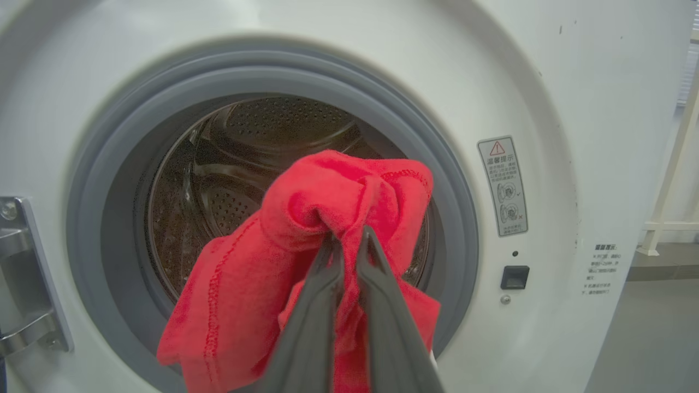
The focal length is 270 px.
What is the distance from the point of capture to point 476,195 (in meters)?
0.209

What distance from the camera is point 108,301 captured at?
0.217 m

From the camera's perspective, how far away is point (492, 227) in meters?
0.217

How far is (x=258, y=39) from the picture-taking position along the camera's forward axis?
0.546 ft

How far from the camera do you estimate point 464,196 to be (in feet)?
0.674

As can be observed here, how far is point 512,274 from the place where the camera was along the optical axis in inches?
9.01

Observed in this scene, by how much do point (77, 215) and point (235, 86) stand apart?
157 millimetres

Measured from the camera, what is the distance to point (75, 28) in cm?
15.3

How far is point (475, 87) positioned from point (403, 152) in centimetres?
6.5

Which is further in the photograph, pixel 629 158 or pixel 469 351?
pixel 469 351

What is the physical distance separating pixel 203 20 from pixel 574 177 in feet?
0.895

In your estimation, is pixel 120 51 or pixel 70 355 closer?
pixel 120 51

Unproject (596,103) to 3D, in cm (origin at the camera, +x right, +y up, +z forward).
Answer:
(16.6, 7.3, 17.3)

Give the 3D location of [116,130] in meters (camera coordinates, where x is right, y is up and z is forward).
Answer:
(-0.160, 0.055, 0.175)

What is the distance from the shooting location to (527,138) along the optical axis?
0.638ft

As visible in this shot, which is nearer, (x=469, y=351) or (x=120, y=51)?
(x=120, y=51)

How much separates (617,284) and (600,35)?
0.644 ft

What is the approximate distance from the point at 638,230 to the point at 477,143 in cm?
15.2

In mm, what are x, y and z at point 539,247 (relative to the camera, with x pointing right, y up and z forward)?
(159, -31, 221)

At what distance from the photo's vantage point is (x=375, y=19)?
16.7cm

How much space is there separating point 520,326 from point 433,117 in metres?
0.206
